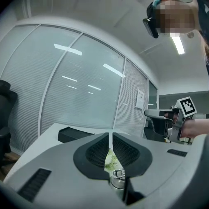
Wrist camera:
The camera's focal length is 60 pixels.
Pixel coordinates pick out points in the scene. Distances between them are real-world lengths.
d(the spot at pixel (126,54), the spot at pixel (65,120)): 188 centimetres
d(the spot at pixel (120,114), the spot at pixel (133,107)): 39 centimetres
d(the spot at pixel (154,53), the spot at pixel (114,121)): 308 centimetres
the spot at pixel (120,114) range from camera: 112 centimetres
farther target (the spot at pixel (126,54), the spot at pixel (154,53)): the spot at pixel (154,53)
